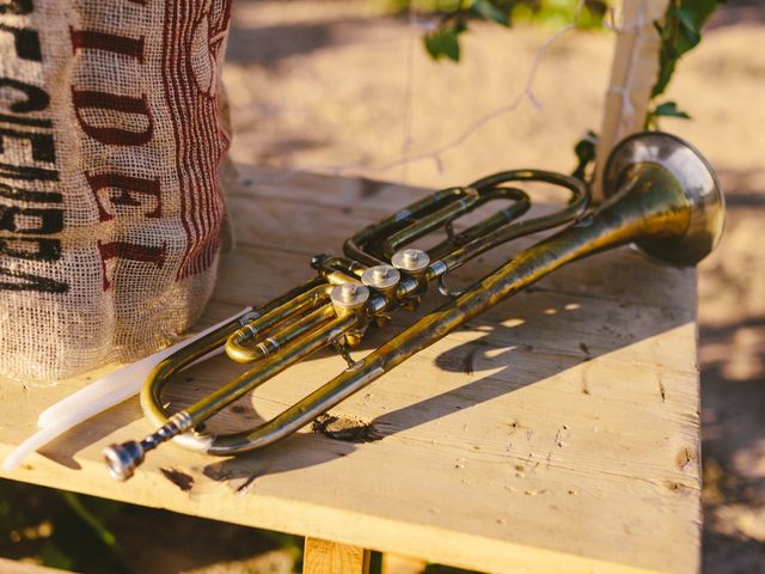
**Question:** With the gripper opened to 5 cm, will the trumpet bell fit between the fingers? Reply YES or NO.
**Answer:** NO

